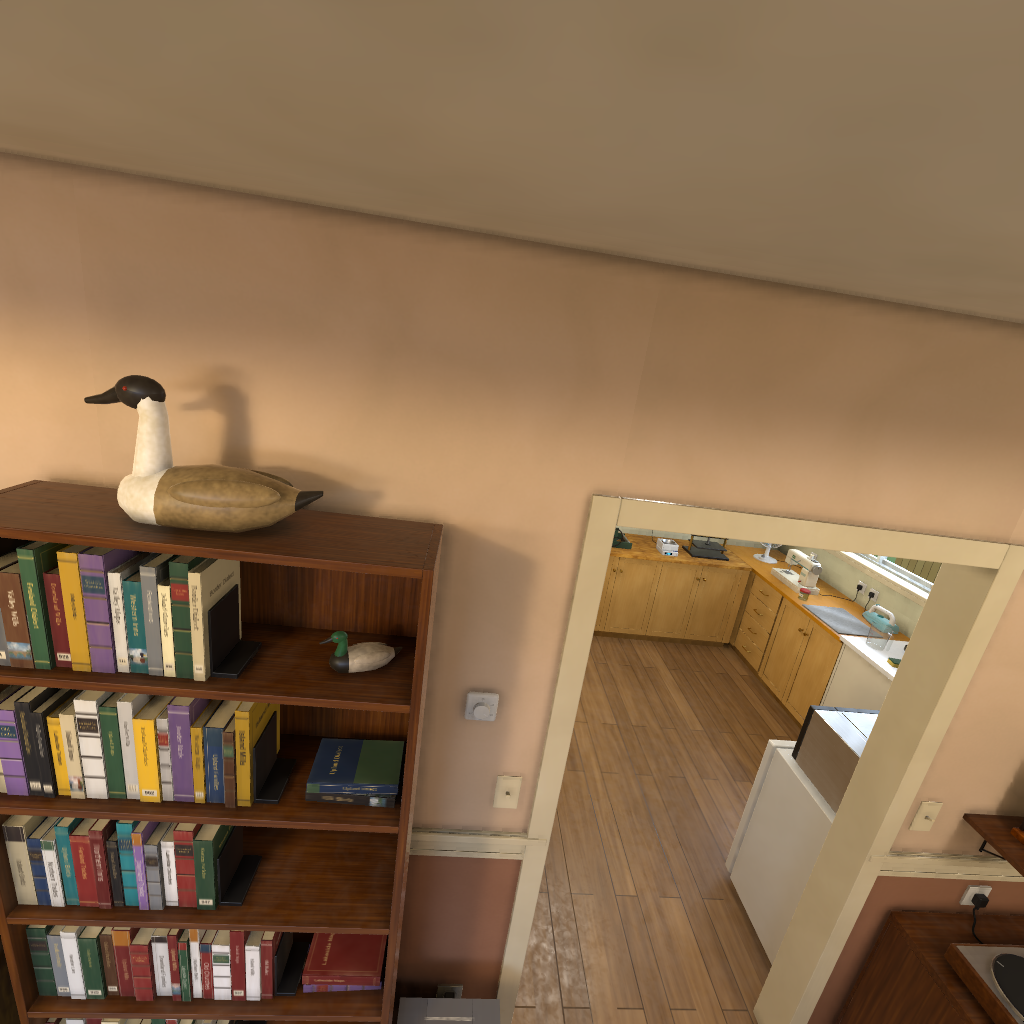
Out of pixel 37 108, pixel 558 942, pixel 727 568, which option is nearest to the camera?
pixel 37 108

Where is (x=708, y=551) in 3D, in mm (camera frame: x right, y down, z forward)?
(1845, 371, 4739)

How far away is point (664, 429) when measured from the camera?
1.164 metres

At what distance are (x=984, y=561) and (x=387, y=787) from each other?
5.221 feet

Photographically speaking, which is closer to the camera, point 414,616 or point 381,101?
point 381,101

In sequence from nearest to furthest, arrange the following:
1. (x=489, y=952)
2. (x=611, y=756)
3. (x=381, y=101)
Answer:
(x=381, y=101), (x=489, y=952), (x=611, y=756)

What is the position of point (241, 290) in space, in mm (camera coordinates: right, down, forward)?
(-548, -449, 1023)

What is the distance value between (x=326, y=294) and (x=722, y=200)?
2.488 ft

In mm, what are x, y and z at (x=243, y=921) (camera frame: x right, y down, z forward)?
(-626, 955, 1177)

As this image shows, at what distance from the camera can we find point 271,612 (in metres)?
1.208

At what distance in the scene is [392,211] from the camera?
95.1 centimetres

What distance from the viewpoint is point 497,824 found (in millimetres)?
1495

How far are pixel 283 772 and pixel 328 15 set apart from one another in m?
1.336

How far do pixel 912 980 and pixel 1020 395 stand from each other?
1810 millimetres

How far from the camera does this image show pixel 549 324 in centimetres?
107.9

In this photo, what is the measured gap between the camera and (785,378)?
114.5cm

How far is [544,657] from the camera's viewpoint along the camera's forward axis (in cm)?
133.0

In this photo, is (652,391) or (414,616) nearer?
(652,391)

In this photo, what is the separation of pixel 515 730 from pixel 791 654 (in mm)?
3389

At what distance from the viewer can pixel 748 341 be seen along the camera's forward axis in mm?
1115

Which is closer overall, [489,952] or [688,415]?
[688,415]

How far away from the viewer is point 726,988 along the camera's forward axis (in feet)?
6.959

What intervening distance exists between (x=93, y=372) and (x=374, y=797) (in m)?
1.096
